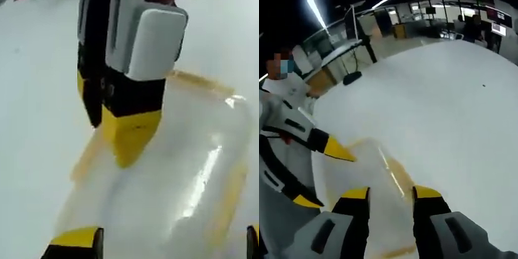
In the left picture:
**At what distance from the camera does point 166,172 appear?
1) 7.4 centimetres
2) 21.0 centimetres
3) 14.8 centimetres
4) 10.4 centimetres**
2

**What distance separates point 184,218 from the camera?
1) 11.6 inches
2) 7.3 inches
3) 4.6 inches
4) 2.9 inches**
2

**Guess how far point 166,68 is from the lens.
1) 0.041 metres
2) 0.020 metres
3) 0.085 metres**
3

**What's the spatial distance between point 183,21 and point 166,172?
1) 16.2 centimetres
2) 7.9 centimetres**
1

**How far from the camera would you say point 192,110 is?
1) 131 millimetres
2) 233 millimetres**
2

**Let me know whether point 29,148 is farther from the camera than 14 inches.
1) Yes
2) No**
2

